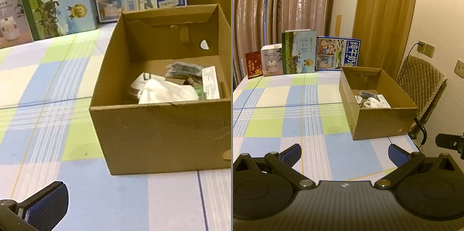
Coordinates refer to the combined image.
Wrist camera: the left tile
Question: Measure the white labelled pack at x=212, y=80 to point x=48, y=73, straight line. Use mm. Format: JSON
Answer: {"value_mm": 413}

Question: Please report the distance between the lens and the checked table at x=7, y=124. Use mm. Format: JSON
Answer: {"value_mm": 612}

Question: Relative to the camera, is the dark packet at x=184, y=70 nearer than the white labelled pack at x=212, y=80? Format: JSON
Answer: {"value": false}

Question: Quick one: point x=69, y=184 nearer the lens than point x=20, y=155? Format: JSON
Answer: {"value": true}

Question: Compute the depth of point x=80, y=206 in camera coordinates. Use mm. Format: JSON
Answer: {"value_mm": 418}

Question: What's the camera depth reading for point x=8, y=67? Use mm. Format: JSON
Answer: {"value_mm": 811}

Question: What is the distance between the camera and point x=90, y=83? Use mm. Format: JSON
Answer: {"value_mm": 668}

